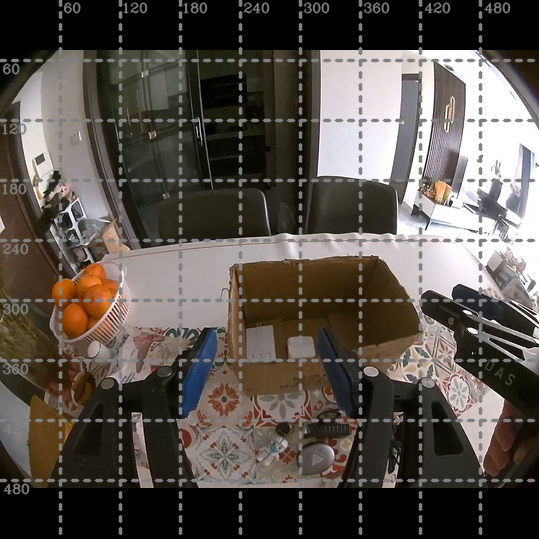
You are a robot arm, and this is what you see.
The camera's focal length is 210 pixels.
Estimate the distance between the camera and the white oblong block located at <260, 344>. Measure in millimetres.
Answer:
Approx. 332 mm
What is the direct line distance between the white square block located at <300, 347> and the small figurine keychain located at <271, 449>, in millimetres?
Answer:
Approx. 172 mm
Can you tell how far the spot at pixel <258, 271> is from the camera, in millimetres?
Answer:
Approx. 296 mm
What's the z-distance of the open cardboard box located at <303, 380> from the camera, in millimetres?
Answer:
Approx. 242 mm
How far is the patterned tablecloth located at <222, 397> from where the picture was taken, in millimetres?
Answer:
Approx. 296 mm
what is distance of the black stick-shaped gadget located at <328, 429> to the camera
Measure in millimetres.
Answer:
Approx. 230 mm
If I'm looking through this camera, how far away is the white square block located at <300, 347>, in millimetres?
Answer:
Approx. 323 mm
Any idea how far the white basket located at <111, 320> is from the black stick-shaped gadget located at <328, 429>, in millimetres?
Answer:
Approx. 456 mm
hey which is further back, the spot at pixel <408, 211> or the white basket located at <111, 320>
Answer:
The spot at pixel <408, 211>
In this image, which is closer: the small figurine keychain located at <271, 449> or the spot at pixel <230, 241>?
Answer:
The small figurine keychain located at <271, 449>
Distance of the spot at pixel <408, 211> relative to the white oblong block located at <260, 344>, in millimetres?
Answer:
Approx. 3064 mm
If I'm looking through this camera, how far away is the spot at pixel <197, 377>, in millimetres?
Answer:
Approx. 83 mm
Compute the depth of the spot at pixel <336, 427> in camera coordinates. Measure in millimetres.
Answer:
Approx. 232 mm
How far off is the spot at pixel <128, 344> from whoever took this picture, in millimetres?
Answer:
Approx. 263 mm
